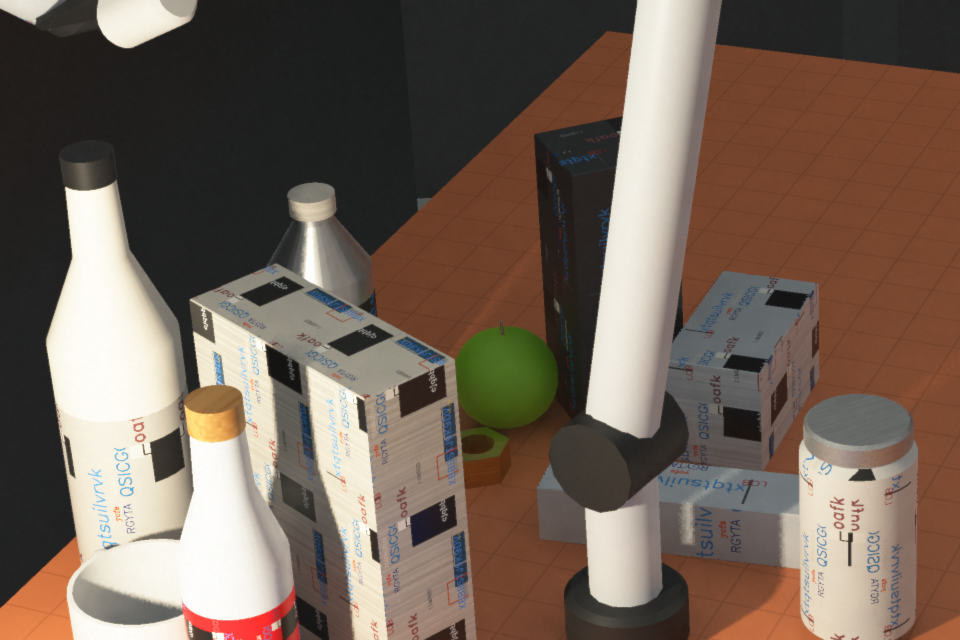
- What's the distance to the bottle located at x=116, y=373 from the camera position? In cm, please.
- 155 centimeters
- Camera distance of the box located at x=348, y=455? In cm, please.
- 145 centimeters
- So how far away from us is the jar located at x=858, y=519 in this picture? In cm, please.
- 153 centimeters
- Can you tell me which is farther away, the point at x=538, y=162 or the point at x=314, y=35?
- the point at x=314, y=35
